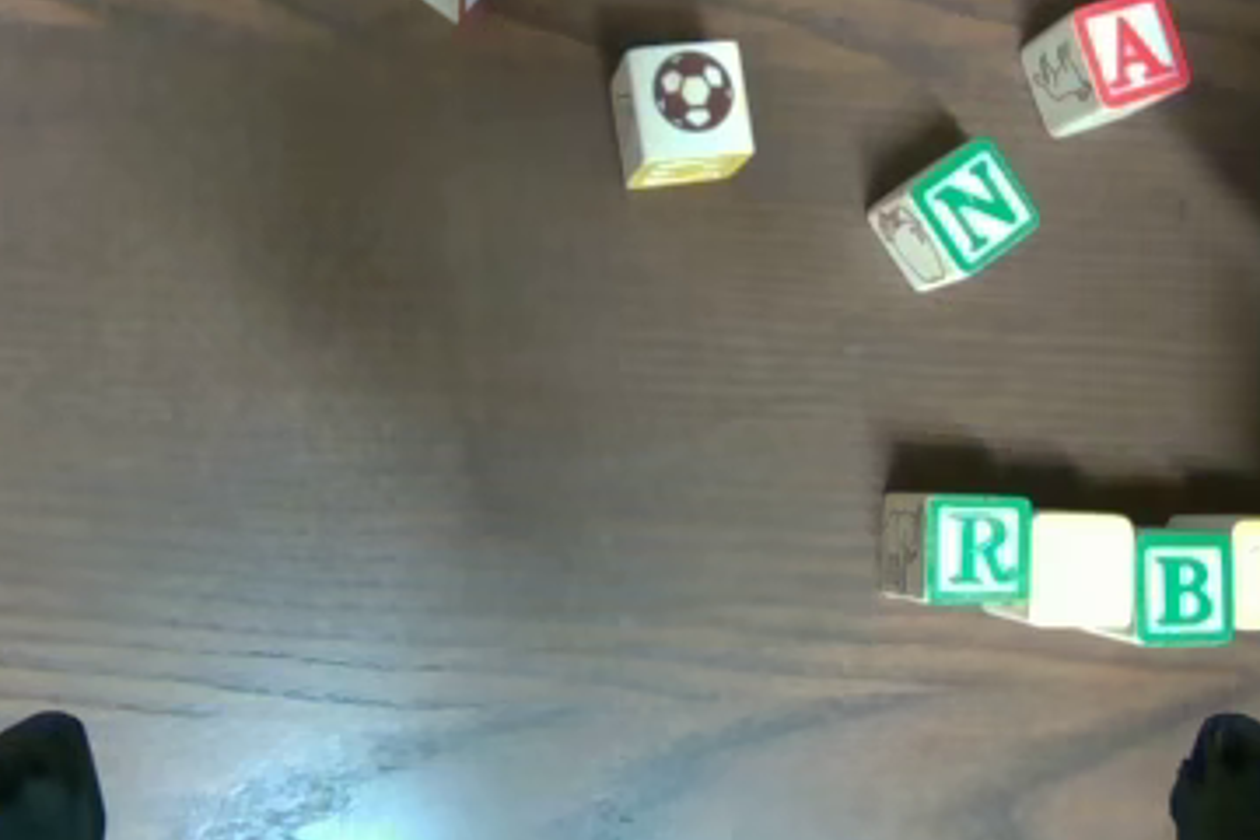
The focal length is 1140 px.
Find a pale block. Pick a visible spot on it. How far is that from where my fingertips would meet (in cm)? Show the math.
Where the fingertips would meet: at (616, 786), depth ≈ 9.5 cm
Pale block: at (677, 85), depth ≈ 29.4 cm
Ahead = object depth - fingertip depth = 29.4 - 9.5 = 19.9 cm
Right of the fingertips ≈ 1.4 cm
Down from the fingertips ≈ -11.1 cm
Total distance = √(ahead² + right² + down²) = √(19.9² + 1.4² + (-11.1)²) = 22.8 cm
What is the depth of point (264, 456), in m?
0.301
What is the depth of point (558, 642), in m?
0.310
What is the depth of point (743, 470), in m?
0.321
